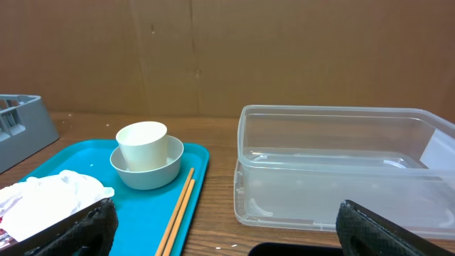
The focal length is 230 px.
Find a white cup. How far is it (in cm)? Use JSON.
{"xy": [141, 138], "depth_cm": 35.5}
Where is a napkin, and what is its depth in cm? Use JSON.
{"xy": [41, 200], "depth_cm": 30.0}
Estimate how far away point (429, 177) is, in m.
0.25
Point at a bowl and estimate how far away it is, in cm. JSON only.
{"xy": [152, 178], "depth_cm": 35.0}
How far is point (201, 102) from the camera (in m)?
0.63
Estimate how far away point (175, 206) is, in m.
0.34
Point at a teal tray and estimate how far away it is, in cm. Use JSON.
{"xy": [144, 207], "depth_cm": 34.1}
